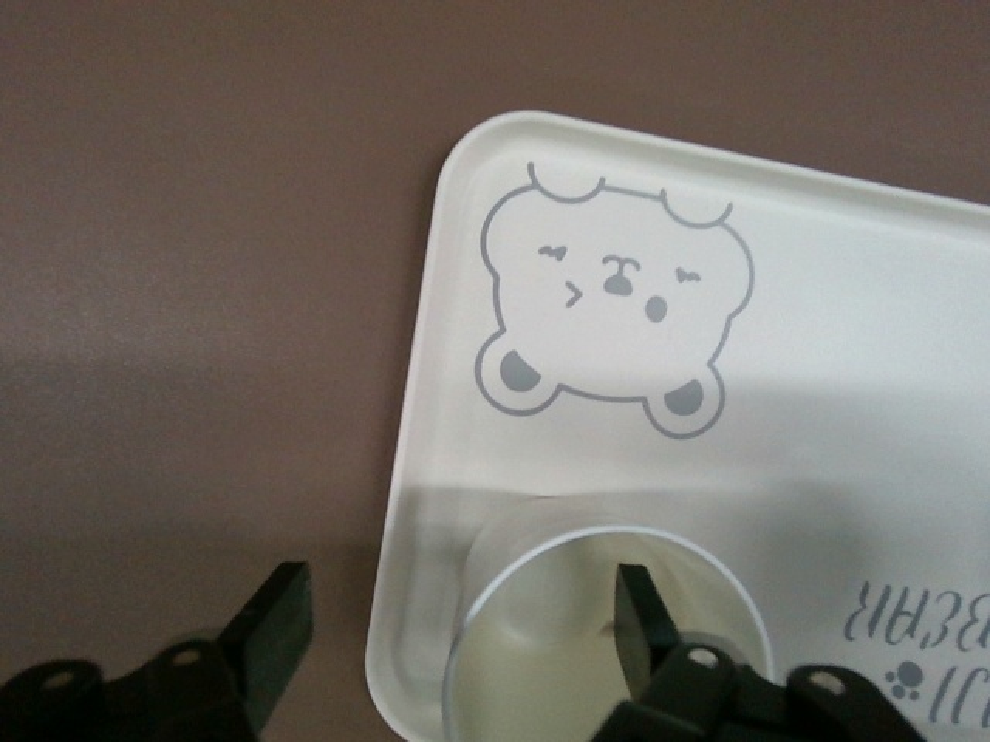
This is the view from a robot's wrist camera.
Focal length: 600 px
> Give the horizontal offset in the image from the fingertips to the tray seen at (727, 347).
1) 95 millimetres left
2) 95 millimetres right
2
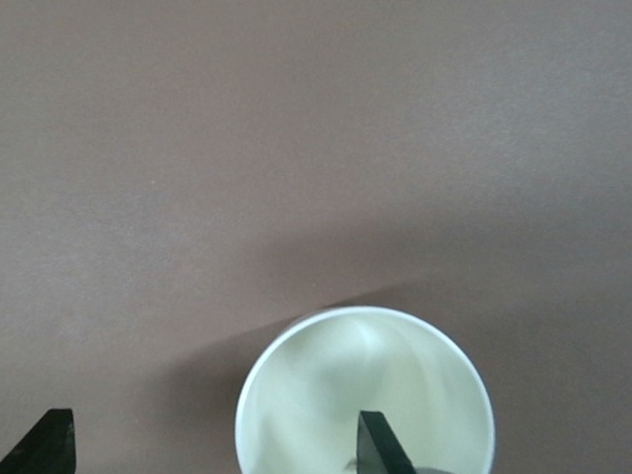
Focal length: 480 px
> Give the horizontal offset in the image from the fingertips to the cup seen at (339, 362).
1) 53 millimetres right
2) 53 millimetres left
1
